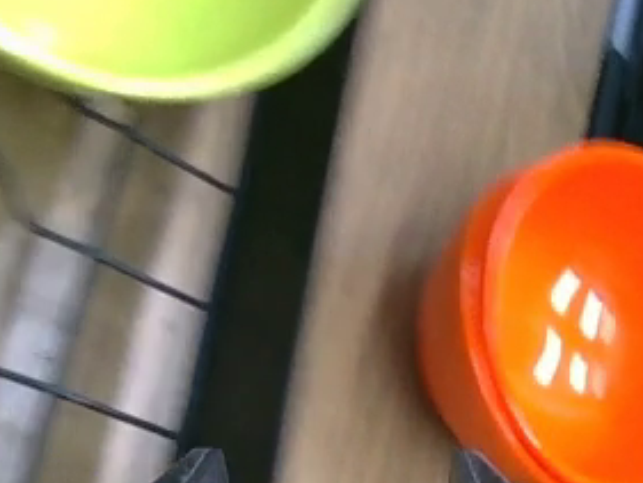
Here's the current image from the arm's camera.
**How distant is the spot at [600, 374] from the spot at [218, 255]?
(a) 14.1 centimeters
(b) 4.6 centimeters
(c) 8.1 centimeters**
a

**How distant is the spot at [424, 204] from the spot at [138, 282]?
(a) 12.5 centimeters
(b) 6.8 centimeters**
a

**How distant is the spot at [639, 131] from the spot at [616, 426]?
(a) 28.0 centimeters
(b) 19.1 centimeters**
b

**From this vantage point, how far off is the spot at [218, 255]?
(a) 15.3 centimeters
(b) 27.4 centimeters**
b

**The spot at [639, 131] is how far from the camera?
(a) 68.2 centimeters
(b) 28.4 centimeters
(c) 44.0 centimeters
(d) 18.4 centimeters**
c

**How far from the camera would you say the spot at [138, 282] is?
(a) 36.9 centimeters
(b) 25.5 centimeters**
b

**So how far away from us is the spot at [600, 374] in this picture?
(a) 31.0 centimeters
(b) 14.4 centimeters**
a

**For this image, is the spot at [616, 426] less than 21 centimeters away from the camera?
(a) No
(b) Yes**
a

